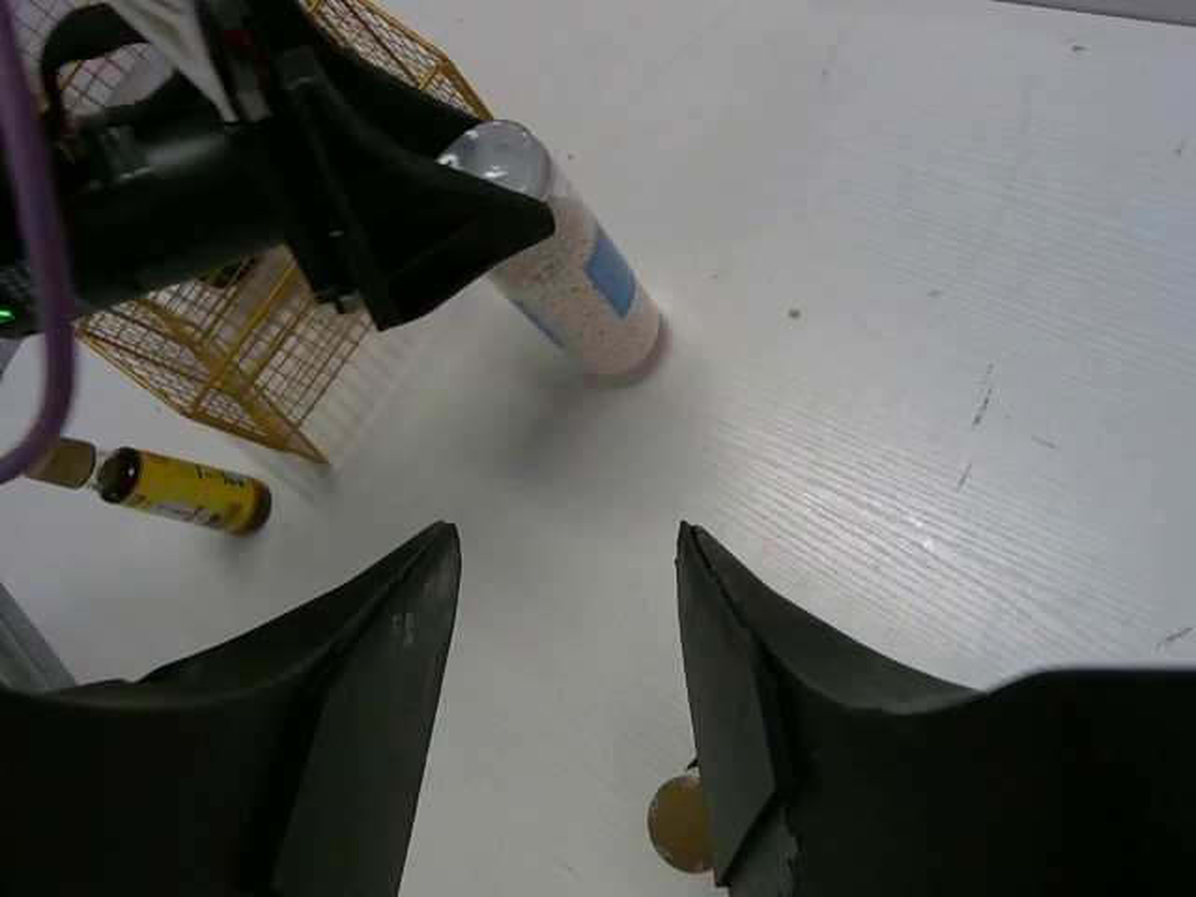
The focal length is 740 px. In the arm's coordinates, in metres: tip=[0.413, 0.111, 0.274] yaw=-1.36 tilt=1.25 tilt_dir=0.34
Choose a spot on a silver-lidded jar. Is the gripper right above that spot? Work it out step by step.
Silver-lidded jar: pixel (574, 284)
Where the gripper would land: (779, 648)
Offset right in the image ≈ -0.066 m
Offset up in the image ≈ 0.163 m
Image right, in the arm's axes = (cos(yaw), sin(yaw)) = (cos(-1.36), sin(-1.36)) = (0.209, -0.978)
Image up, in the arm's axes = (-sin(yaw), cos(yaw)) = (0.978, 0.209)
Move = offset right · image right + offset up · image up = -0.066 · (0.209, -0.978) + 0.163 · (0.978, 0.209) = (0.146, 0.099) m
Goal = tip + move = (0.413, 0.111) + (0.146, 0.099) = (0.559, 0.210) m
Distance to move = √(0.146² + 0.099²) = 0.176 m
Lined up (within 0.02 m)? 0.176 ≥ 0.02, so no
